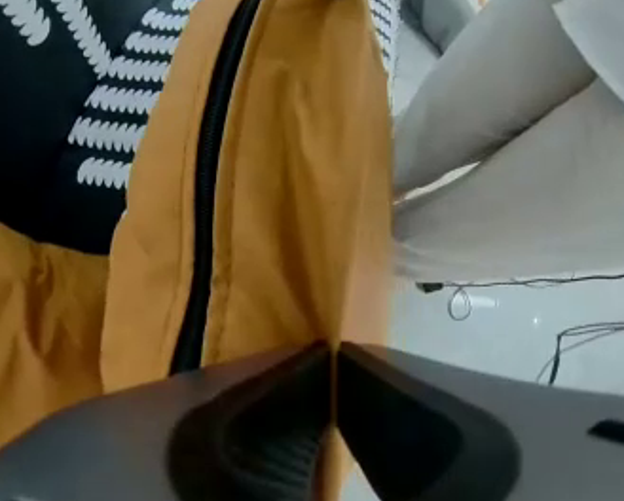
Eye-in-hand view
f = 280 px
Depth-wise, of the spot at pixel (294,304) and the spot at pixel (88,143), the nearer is the spot at pixel (294,304).
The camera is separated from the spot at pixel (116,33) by 14.0 inches.
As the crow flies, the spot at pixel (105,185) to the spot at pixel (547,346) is 61.3 inches.
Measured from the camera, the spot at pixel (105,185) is 14.8 inches away.
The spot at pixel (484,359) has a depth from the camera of 37.1 inches.
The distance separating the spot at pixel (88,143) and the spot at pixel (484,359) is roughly 50.2 inches.
